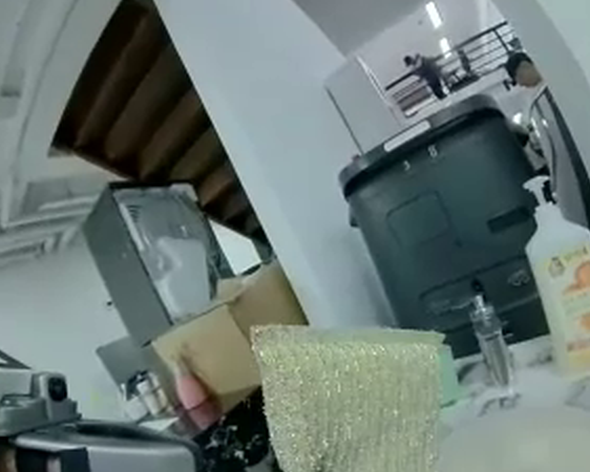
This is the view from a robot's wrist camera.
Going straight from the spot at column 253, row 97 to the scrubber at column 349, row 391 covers 51 in.
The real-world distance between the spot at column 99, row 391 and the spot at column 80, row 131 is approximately 88 in.
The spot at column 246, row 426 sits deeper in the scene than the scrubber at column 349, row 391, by 26 in.
